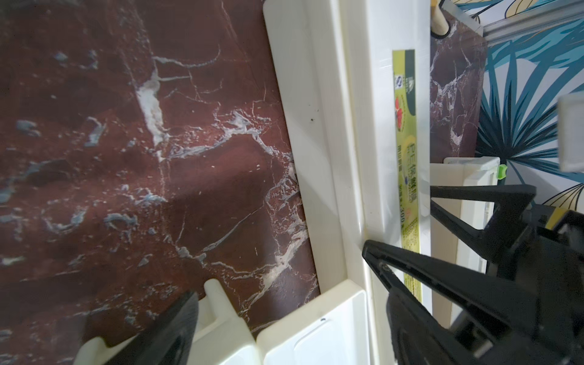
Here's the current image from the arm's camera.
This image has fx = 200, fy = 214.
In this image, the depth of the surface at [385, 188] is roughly 135 mm.
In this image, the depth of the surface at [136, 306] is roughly 143 mm.
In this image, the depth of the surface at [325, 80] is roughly 134 mm.
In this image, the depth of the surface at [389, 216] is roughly 142 mm.
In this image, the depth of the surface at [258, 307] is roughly 200 mm.
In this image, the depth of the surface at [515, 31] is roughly 448 mm.
